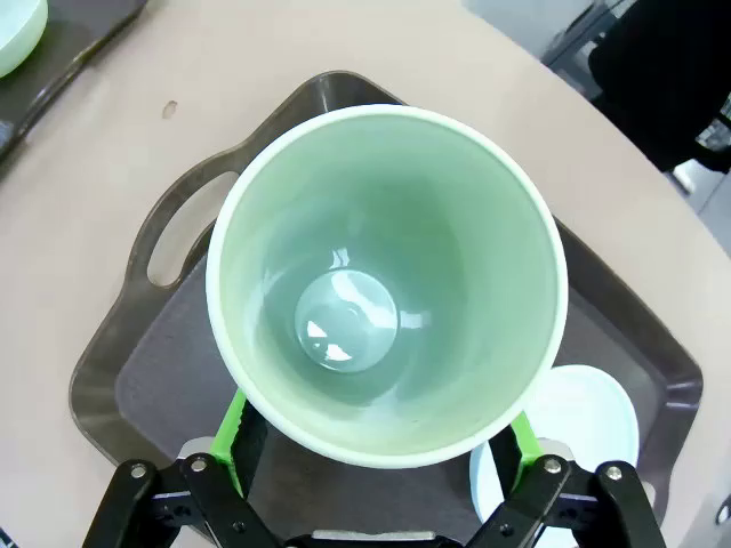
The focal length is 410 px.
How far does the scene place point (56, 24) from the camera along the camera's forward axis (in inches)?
10.03

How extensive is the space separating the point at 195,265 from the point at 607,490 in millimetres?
243

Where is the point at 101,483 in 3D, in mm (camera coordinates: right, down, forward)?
(-182, 135, 214)

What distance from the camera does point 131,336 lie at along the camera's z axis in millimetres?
226

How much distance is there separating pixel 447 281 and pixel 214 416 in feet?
0.56

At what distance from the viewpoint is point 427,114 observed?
93 mm

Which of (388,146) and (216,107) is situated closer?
(388,146)

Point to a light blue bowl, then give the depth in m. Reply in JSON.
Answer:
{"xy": [577, 424], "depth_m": 0.221}

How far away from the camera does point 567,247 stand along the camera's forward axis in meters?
0.26

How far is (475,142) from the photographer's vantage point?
9.3 cm

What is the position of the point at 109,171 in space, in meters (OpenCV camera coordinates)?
(-0.187, -0.079, 0.248)

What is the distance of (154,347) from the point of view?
232 mm

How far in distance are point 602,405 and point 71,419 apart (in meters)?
0.34

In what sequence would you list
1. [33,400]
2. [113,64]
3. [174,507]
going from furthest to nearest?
[113,64], [33,400], [174,507]

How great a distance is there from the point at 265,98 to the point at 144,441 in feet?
0.81

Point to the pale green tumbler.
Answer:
(383, 280)

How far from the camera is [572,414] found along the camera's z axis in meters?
0.22

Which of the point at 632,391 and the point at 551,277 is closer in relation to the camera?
the point at 551,277

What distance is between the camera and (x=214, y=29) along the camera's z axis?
0.28 meters
